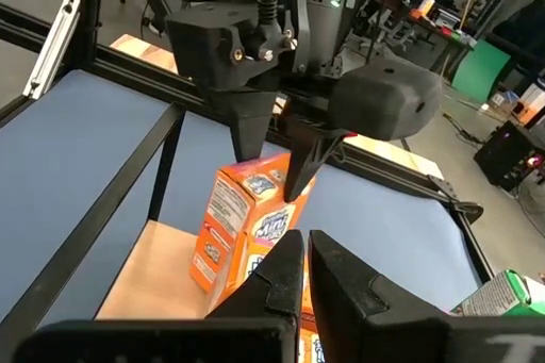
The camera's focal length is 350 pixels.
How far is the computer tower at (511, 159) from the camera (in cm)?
334.2
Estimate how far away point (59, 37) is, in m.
0.498
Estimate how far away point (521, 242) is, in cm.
265.7
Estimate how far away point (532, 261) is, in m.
2.507
